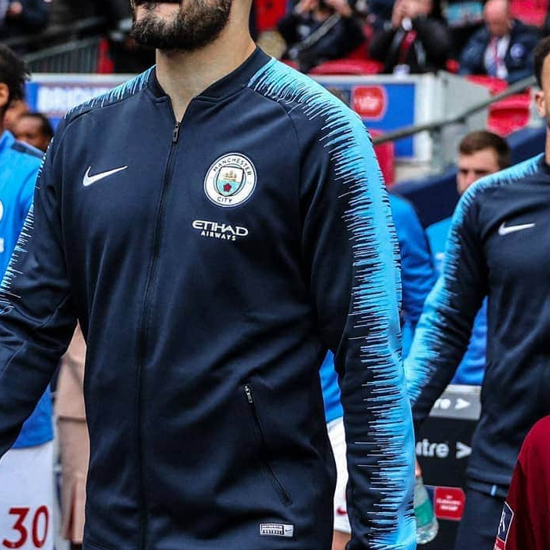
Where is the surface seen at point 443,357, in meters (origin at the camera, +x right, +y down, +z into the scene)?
(0.52, 0.25, 4.81)

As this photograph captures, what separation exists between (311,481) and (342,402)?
17cm

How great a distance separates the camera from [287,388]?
306 cm

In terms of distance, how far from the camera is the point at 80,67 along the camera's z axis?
17.0m

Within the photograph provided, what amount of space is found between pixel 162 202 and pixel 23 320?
1.45 feet

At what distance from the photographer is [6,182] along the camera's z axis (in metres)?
5.21

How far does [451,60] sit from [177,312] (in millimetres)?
11886

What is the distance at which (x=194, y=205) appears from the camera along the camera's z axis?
308 centimetres

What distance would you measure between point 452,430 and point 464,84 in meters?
8.22

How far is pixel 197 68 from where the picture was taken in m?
3.20

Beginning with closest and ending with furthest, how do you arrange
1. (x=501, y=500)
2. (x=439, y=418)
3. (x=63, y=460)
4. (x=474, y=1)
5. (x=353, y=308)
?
(x=353, y=308) < (x=501, y=500) < (x=439, y=418) < (x=63, y=460) < (x=474, y=1)

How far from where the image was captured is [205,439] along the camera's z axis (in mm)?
3050

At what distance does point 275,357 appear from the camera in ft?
10.0

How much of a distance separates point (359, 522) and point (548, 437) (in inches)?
29.4

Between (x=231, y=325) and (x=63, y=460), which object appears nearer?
(x=231, y=325)

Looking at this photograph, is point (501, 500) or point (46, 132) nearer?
point (501, 500)

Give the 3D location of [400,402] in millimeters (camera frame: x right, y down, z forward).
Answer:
(242, 246, 3033)

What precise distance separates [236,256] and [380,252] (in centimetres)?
28

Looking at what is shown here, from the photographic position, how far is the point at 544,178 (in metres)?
4.82

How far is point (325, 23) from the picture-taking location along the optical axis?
15.1 metres

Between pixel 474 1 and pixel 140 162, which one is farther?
pixel 474 1

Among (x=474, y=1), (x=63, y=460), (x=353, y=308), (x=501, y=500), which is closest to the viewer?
(x=353, y=308)

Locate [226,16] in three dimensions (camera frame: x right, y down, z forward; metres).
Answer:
(-0.10, -0.52, 3.17)
